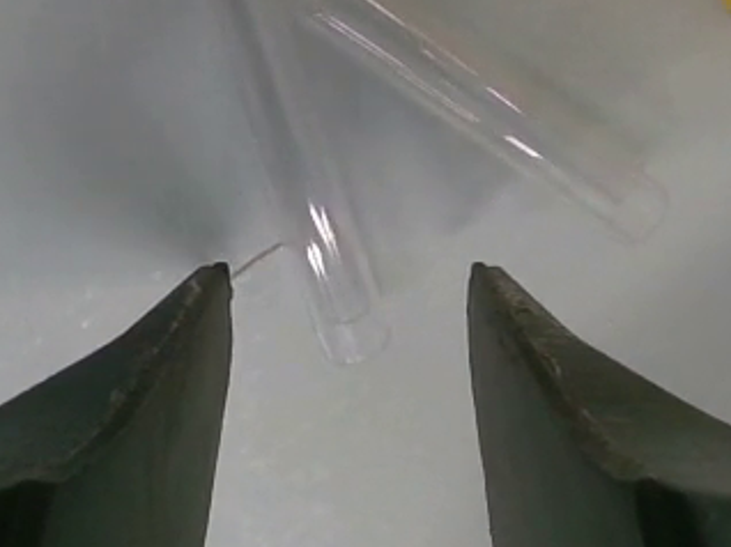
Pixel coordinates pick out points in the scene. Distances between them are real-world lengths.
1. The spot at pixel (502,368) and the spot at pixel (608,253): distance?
6.6 centimeters
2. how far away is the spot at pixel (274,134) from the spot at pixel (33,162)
3.8 centimeters
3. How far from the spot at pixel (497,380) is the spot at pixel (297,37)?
6.1 centimeters
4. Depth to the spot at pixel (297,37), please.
13.8 centimeters
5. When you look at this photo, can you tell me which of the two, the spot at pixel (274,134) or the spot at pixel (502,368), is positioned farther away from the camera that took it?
the spot at pixel (274,134)
